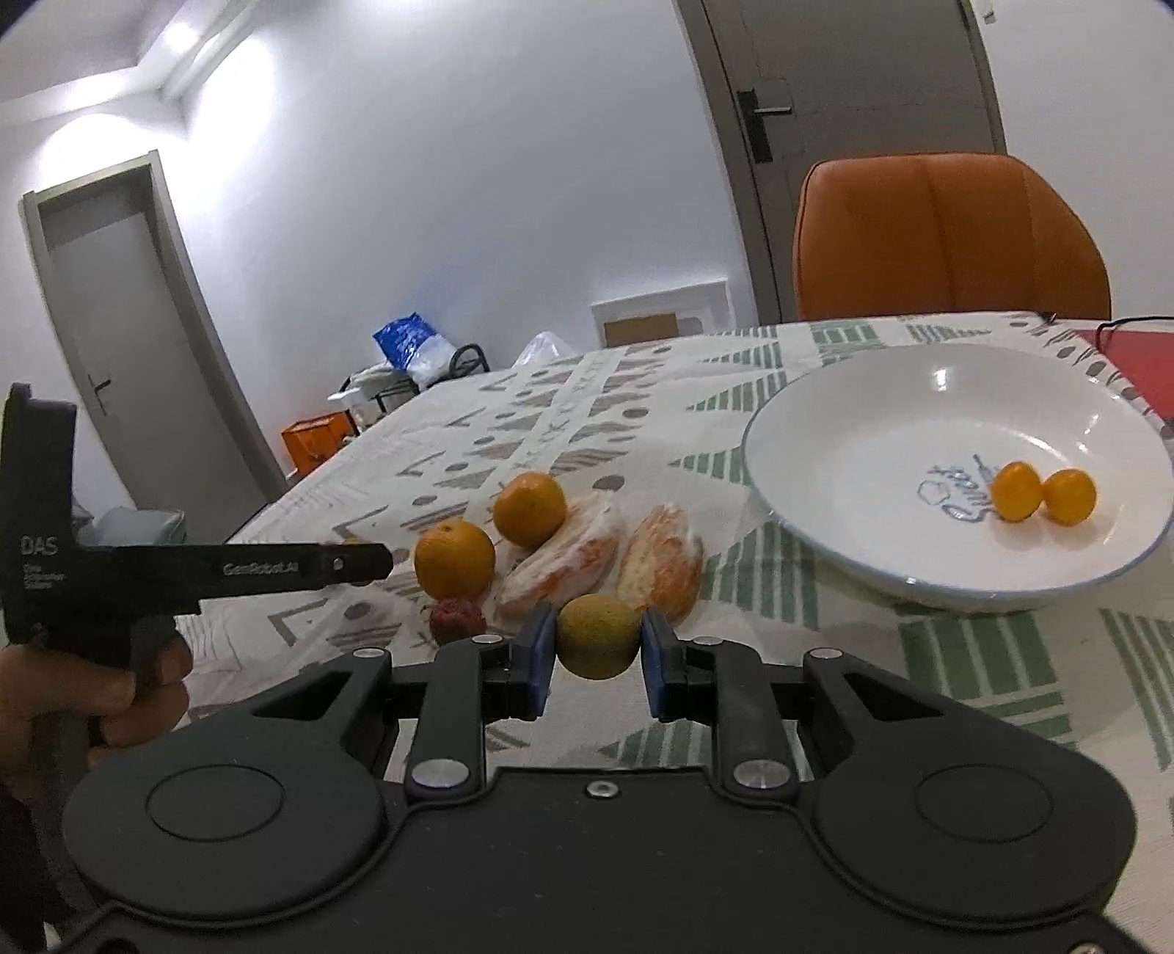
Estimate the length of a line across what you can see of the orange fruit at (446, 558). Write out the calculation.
Real size ≈ 4.0 cm
Edges: (414, 558), (495, 560)
Size in the image = sqrt((495 - 414)^2 + (560 - 558)^2) = 81 px
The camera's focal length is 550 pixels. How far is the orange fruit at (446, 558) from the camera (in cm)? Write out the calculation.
Distance from the camera = focal length * real size / size in the image = 550 * 4.0 / 81 = 27.2 cm
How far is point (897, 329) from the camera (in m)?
0.405
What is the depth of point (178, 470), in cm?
206.1
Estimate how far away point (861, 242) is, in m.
0.593
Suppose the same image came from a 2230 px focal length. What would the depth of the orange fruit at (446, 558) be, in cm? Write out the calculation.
Distance from the camera = focal length * real size / size in the image = 2230 * 4.0 / 81 = 110.1 cm
